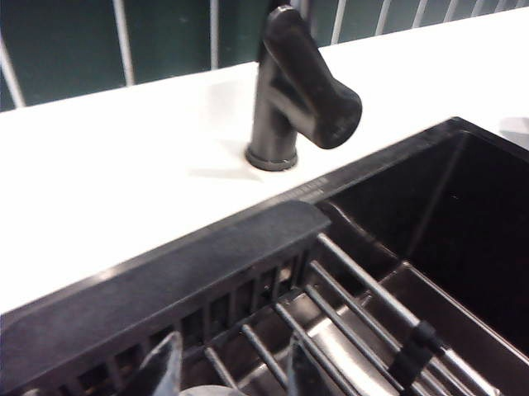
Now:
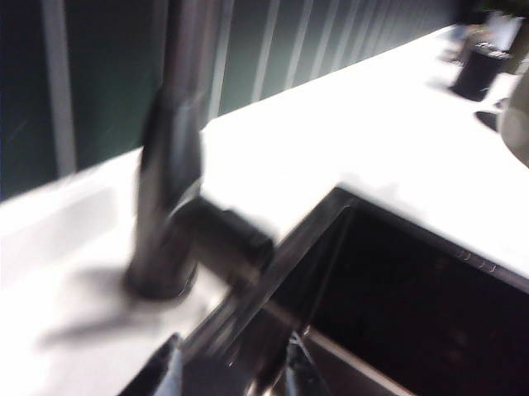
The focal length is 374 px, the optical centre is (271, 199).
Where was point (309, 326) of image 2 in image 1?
[408, 260]
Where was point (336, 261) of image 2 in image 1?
[445, 192]
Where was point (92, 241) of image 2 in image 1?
[226, 124]
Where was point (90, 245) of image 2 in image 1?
[225, 127]
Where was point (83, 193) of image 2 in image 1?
[224, 80]
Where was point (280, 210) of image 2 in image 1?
[388, 127]
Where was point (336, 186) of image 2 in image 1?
[455, 116]
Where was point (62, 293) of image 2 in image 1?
[202, 152]
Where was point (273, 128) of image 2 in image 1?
[397, 61]
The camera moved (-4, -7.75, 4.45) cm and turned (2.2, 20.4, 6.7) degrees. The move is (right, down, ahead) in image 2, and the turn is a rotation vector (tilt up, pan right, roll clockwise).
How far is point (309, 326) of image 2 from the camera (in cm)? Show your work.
Match in image 1: (408, 260)
Lens distortion: small
Corrected for the turn = (408, 260) rotated by (-2.2, -20.4, -6.7) degrees = (276, 263)
Parallax in y = 263 - 326 = -63 px
Pixels from centre = 263 - 199 = 64 px
Depth = (focal length × move down - pixels from centre × move ahead) / parallax = (374 × (-7.75) - 64 × 4.45) / (-63) = (-2898.5 - 284.8) / (-63) = -3183.3 / (-63) = 50.5 cm
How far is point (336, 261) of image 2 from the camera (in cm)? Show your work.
Match in image 1: (445, 192)
Lens distortion: small
Corrected for the turn = (445, 192) rotated by (-2.2, -20.4, -6.7) degrees = (300, 195)
Parallax in y = 195 - 261 = -66 px
Pixels from centre = 195 - 199 = -4 px
Depth = (focal length × move down - pixels from centre × move ahead) / parallax = (374 × (-7.75) - (-4) × 4.45) / (-66) = (-2898.5 - (-17.8)) / (-66) = -2880.7 / (-66) = 43.6 cm
